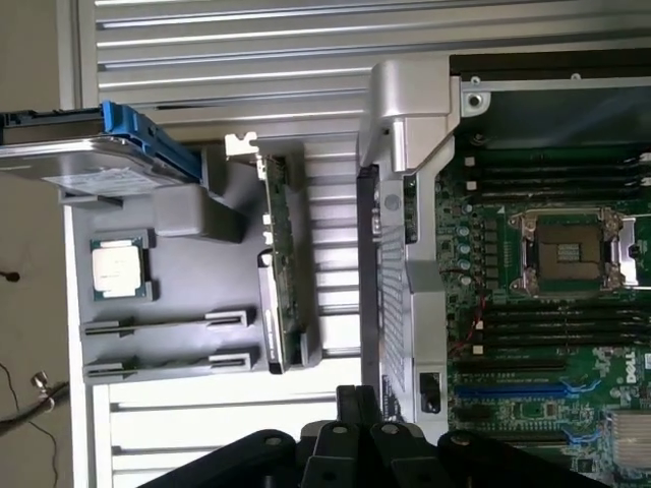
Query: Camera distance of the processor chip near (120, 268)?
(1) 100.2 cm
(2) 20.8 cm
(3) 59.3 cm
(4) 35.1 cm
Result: 4
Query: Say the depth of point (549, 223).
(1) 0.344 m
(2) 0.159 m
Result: 1
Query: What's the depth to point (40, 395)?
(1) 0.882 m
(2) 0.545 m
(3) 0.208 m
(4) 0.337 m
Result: 2
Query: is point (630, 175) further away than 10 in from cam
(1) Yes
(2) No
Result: 1
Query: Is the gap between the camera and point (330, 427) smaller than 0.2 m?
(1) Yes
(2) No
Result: 1
